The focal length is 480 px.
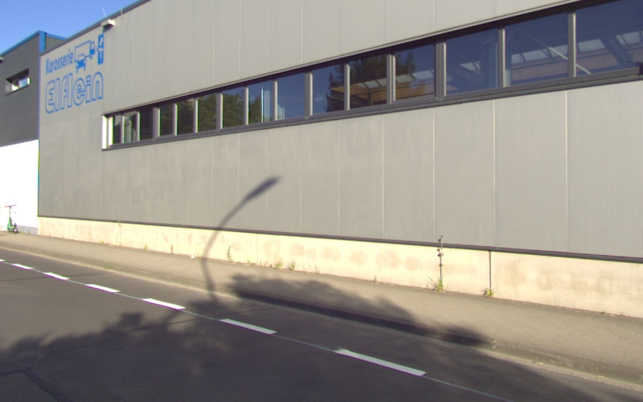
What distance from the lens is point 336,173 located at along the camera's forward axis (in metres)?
9.29

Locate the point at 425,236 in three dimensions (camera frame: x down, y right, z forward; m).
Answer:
(0.58, 1.73, 8.10)

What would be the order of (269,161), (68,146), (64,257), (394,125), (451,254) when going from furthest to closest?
(68,146)
(64,257)
(269,161)
(394,125)
(451,254)

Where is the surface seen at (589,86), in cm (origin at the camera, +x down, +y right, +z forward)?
(-152, 362, 655)

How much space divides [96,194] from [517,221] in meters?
13.5

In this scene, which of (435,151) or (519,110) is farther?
(435,151)

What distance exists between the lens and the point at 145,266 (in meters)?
11.7

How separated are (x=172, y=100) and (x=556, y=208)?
32.9ft

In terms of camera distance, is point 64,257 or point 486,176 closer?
point 486,176

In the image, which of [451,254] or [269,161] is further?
[269,161]

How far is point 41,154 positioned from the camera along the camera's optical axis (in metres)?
18.9

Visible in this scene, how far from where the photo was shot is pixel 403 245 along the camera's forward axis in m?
8.40

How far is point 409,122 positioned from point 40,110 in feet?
55.7

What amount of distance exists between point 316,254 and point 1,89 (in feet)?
68.4

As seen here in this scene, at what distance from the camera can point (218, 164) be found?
11.6m

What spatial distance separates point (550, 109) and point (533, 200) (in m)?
1.27

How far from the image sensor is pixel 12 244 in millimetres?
18115

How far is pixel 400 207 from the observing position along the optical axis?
8.40 metres

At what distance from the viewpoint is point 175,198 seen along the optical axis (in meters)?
12.8

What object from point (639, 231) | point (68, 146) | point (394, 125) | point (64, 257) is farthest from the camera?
point (68, 146)

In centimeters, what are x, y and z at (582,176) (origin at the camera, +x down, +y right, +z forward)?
(-34, 354, 662)

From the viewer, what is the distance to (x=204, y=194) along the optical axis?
39.3 feet

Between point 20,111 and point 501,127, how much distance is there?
20.9 metres
